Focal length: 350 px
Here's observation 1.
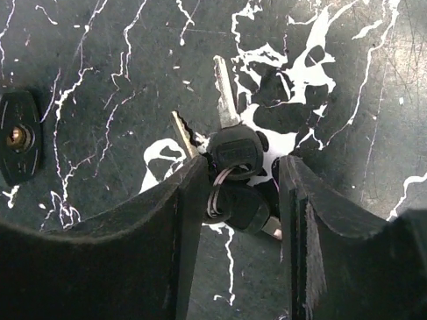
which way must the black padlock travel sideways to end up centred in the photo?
right
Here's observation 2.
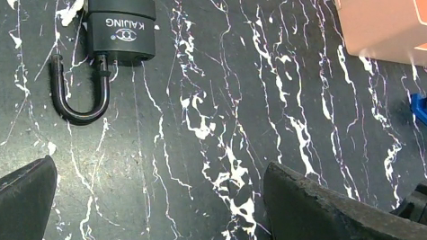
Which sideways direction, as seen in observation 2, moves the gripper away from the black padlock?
right
